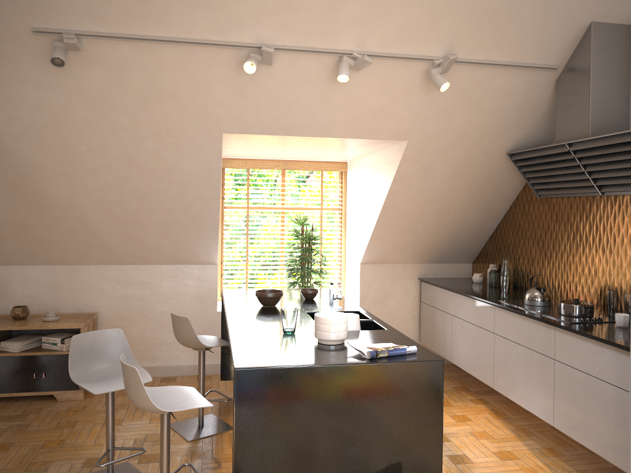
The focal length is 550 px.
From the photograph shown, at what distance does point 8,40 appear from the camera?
10.8ft

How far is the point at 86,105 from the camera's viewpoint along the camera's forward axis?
3.74m

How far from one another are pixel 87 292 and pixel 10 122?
1.96 metres

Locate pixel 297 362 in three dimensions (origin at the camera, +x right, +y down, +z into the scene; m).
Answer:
(-0.08, 0.69, 2.54)

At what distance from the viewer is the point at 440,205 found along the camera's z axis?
5.05 m

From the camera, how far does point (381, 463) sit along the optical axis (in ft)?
8.40

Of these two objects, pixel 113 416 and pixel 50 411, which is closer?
pixel 113 416

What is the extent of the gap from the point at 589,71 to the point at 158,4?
111 inches

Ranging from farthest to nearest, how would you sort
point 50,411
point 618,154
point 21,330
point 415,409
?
point 21,330 → point 50,411 → point 618,154 → point 415,409

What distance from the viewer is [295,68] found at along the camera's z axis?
3.69 m

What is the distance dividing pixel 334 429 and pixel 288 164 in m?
3.87

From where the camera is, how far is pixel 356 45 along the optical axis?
360cm

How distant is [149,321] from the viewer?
5.27m

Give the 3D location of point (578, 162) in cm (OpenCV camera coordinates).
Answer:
(186, -36, 385)

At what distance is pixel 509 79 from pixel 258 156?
2747mm

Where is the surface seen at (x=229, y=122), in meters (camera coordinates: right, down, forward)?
(-0.63, -0.67, 3.99)

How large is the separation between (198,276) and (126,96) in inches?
85.7

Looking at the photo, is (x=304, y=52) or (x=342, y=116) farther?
(x=342, y=116)

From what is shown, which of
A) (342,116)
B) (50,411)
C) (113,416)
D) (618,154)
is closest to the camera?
(113,416)

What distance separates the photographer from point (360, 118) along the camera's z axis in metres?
4.10

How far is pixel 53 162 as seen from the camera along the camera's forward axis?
4.10 m

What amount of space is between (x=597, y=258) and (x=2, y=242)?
4863mm

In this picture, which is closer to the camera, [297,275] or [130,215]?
[130,215]
